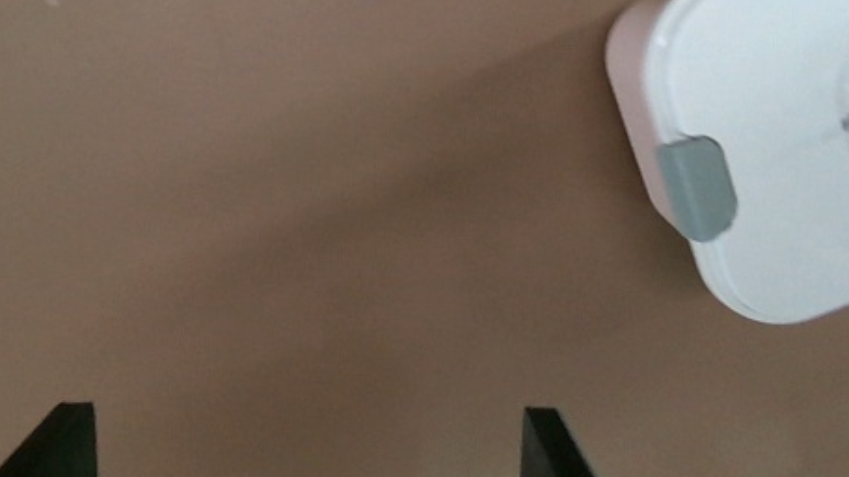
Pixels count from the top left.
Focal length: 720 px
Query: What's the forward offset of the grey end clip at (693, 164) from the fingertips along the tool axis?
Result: The grey end clip at (693, 164): 27.3 centimetres.
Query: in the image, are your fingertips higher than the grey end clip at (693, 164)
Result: No.
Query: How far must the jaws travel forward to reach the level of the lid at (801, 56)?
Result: The lid at (801, 56): 27.2 centimetres.
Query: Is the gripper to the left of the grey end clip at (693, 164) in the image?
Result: yes
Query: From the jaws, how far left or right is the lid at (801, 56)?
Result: I'd say 27.4 centimetres right.
